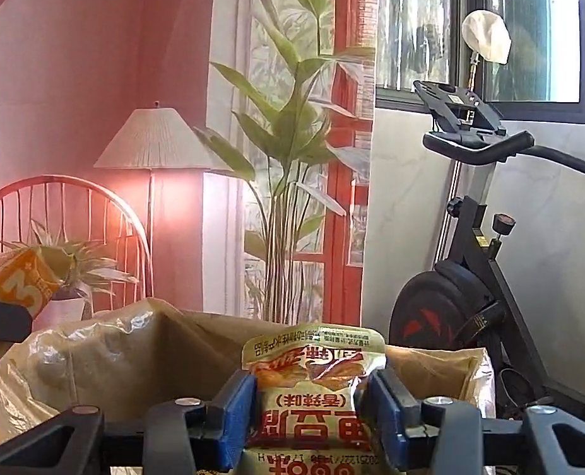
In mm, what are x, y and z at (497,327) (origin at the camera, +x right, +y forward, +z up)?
(485, 1025, -208)

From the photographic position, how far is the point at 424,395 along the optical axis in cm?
31.3

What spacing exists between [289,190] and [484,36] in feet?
3.092

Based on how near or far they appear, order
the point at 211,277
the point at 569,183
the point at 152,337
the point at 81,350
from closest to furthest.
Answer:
1. the point at 81,350
2. the point at 152,337
3. the point at 211,277
4. the point at 569,183

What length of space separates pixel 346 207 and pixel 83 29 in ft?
2.262

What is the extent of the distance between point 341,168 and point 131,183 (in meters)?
0.458

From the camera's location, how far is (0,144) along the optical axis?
770 millimetres

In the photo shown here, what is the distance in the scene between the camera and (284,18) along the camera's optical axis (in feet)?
3.044

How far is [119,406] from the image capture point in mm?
369

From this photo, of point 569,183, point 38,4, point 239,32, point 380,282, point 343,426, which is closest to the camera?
point 343,426

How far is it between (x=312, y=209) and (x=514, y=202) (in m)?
0.672

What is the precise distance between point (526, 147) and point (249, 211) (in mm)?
568

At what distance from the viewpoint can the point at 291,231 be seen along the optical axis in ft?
3.414

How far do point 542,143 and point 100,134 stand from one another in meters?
1.120

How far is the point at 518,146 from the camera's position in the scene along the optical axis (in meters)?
0.731

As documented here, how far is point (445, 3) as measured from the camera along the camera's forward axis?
1.588 metres

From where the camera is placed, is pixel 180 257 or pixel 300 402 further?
pixel 180 257

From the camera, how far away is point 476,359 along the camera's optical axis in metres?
0.302

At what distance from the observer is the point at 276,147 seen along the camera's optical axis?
0.986 m

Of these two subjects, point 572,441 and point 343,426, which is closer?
point 572,441

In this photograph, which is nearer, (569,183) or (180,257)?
(180,257)

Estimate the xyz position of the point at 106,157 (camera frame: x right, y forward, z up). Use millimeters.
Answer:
(-362, 859, 159)

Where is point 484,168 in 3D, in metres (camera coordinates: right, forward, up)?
(0.459, 1.056, 0.170)
